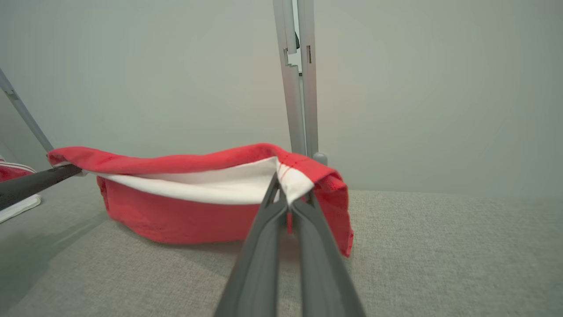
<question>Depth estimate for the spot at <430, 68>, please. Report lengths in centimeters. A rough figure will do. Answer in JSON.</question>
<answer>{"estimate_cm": 42}</answer>
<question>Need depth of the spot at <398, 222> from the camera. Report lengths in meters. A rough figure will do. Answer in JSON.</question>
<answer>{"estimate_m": 0.22}</answer>
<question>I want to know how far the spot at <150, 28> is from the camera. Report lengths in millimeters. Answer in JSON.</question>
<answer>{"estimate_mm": 497}</answer>
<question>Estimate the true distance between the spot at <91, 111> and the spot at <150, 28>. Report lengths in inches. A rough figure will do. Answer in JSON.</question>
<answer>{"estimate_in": 15}</answer>
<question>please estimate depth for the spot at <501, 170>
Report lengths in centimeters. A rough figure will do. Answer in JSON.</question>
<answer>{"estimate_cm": 49}</answer>
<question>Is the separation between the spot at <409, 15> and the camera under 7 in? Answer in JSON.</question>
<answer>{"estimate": false}</answer>
